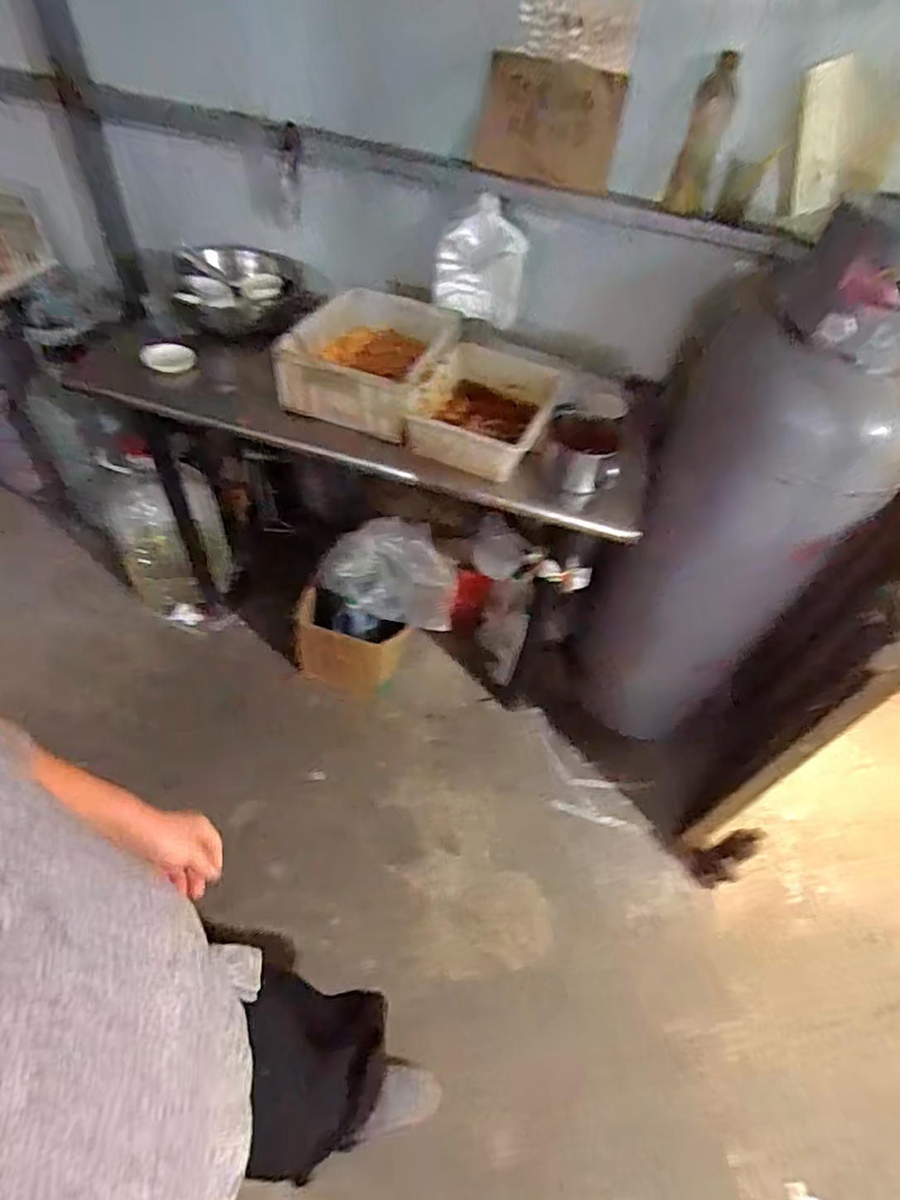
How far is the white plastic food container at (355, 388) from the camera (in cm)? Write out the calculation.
Edges: (279, 403), (458, 321)
Physical span ≈ 39.2 cm
Apparent span = √((458 - 279)² + (403 - 321)²) = 197 px
Focal length ≈ 580 px
Depth = focal length × physical span / apparent span = 580 × 39.2 / 197 = 115.4 cm
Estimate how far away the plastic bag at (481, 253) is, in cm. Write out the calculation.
Edges: (490, 193), (491, 326)
Physical span ≈ 27.3 cm
Apparent span = √((491 - 490)² + (326 - 193)²) = 133 px
Depth = focal length × physical span / apparent span = 580 × 27.3 / 133 = 119.1 cm
